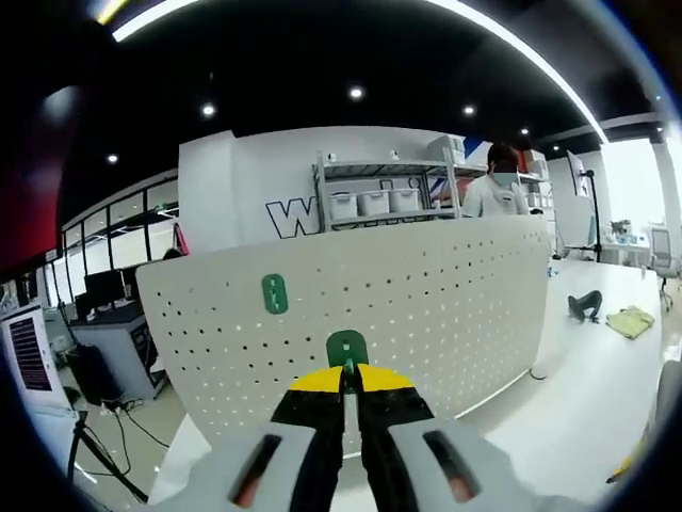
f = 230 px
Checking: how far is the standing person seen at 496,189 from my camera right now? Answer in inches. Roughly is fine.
49 inches
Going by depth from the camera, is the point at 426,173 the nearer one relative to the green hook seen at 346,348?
no
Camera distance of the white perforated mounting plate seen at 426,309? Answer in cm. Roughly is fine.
28 centimetres
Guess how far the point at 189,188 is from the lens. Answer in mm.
2036 millimetres
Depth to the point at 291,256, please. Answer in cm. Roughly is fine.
24 centimetres
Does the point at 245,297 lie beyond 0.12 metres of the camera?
yes
